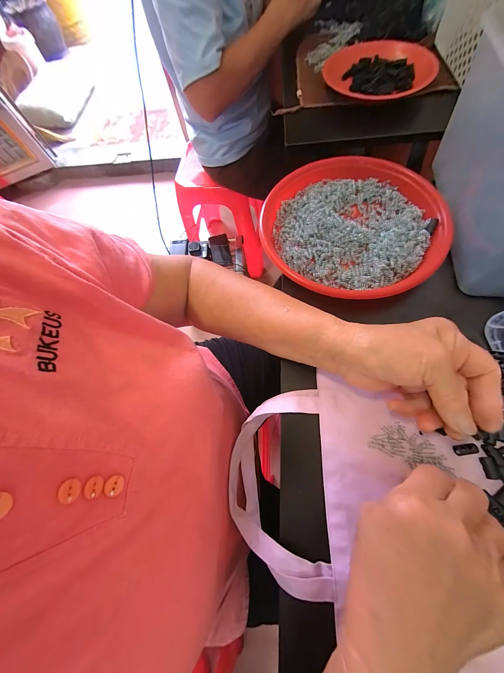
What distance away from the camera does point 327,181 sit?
0.36 metres

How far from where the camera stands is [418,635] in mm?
131

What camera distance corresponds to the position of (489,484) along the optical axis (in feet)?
0.70

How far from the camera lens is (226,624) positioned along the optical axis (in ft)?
1.04

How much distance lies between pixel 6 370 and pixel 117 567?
0.436 ft

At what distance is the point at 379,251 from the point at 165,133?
7.139 ft

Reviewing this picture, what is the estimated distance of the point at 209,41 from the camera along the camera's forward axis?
0.43m

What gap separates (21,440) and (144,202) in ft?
6.45

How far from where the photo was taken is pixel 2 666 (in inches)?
4.04

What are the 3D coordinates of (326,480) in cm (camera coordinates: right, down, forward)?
(7.2, 14.0, 22.6)

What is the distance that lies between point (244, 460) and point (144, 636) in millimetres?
154

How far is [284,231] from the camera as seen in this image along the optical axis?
13.33 inches

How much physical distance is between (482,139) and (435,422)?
1.253 ft

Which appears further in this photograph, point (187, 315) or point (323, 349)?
point (187, 315)

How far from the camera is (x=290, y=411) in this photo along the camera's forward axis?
0.25 metres

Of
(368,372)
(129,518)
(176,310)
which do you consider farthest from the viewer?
(176,310)

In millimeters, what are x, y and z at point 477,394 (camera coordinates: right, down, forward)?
(178, 45, 184)

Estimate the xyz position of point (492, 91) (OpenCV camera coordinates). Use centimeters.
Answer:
(29.1, -29.6, 28.2)

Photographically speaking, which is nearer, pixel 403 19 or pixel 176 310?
pixel 176 310

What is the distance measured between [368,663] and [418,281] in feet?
1.02

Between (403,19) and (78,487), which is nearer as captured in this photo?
(78,487)

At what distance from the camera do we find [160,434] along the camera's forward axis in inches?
7.22

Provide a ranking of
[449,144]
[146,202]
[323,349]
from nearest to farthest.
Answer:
[323,349], [449,144], [146,202]
